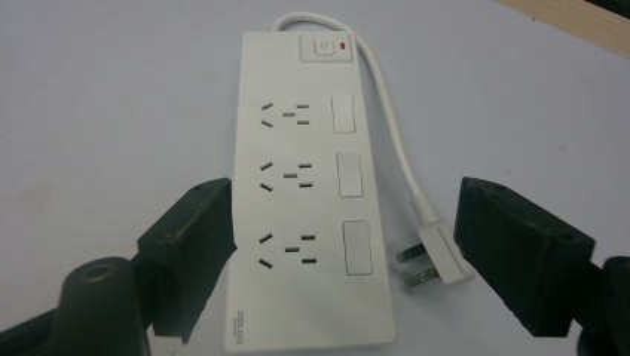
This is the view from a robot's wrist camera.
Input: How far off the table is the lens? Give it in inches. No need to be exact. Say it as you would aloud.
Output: eight inches
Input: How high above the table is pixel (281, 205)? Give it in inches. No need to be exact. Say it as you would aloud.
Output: one inch
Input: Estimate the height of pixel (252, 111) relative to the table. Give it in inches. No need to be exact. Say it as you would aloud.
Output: one inch
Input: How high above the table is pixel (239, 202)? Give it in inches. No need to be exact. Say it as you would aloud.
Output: one inch
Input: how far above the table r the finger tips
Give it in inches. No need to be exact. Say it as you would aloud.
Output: four inches
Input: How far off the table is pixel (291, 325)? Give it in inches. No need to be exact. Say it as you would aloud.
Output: one inch
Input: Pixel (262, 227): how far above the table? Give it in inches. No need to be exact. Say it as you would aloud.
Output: one inch
